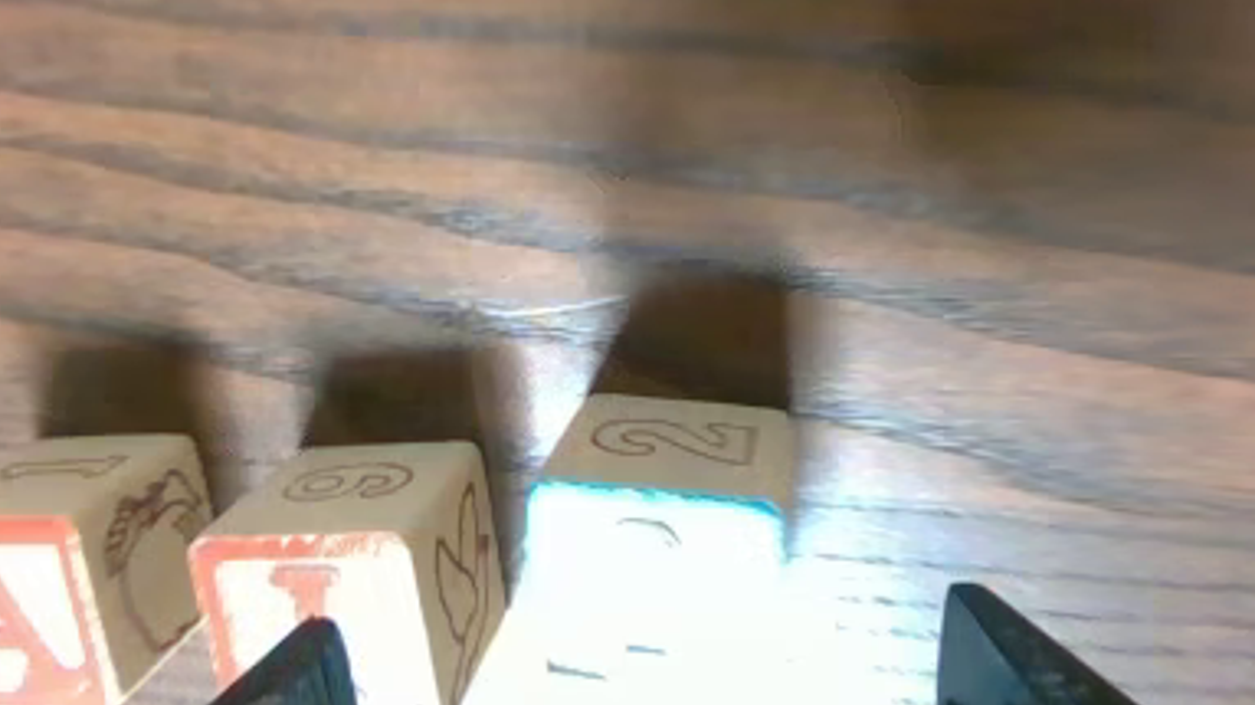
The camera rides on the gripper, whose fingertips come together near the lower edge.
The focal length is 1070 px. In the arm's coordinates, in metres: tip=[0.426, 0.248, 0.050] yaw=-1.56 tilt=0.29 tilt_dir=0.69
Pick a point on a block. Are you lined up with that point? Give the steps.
Block: pixel (34, 562)
Going straight down, the gripper lands at: (661, 565)
Gap right in the picture ≈ -0.083 m
Gap up in the picture ≈ -0.008 m
Picture right, in the arm's axes = (cos(yaw), sin(yaw)) = (cos(-1.56), sin(-1.56)) = (0.011, -1.000)
Picture up, in the arm's axes = (-sin(yaw), cos(yaw)) = (1.000, 0.011)
Move = gap right · picture right + gap up · picture up = -0.083 · (0.011, -1.000) + (-0.008) · (1.000, 0.011) = (-0.009, 0.083) m
Target = tip + move = (0.426, 0.248) + (-0.009, 0.083) = (0.417, 0.331) m
Length of the move = √((-0.009)² + 0.083²) = 0.083 m
Lined up (within 0.02 m)? 0.083 ≥ 0.02, so no
